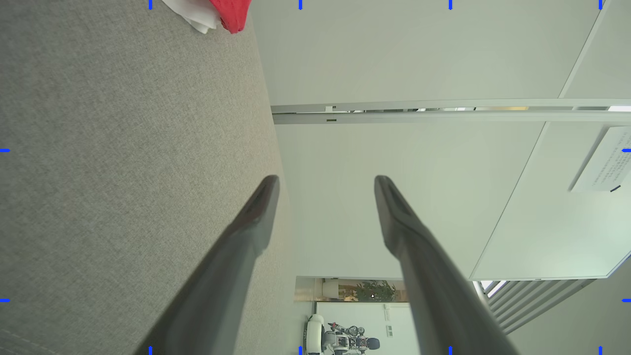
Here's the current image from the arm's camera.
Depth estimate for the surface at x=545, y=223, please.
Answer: 1088 mm from the camera.
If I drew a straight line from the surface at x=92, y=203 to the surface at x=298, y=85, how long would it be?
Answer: Around 721 mm, point to point.
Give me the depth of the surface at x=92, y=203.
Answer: 149 mm from the camera.
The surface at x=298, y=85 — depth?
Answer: 799 mm.
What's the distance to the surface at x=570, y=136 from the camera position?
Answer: It's 822 mm away.
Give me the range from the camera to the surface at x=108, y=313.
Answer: Roughly 167 mm.
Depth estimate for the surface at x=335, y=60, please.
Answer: The surface at x=335, y=60 sits about 740 mm away.
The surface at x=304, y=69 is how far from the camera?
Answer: Its depth is about 766 mm.
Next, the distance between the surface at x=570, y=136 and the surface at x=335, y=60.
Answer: They're about 884 mm apart.
